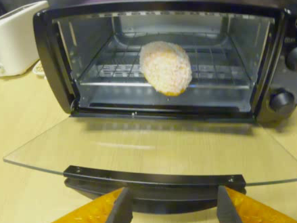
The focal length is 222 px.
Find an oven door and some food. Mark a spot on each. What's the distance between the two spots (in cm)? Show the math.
Oven door: at (156, 150), depth: about 28.6 cm
Food: at (165, 68), depth: about 24.2 cm
Difference across the image: about 11.7 cm
Depth difference = 28.6 - 24.2 = 4.4 cm
Total distance = sqrt(difference across the image^2 + depth difference^2) = sqrt(11.7^2 + 4.4^2) = 12.5 cm
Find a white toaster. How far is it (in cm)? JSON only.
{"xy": [11, 38], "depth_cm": 36.3}
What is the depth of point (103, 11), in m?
0.201
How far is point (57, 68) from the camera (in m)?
0.245
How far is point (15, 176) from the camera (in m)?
0.237
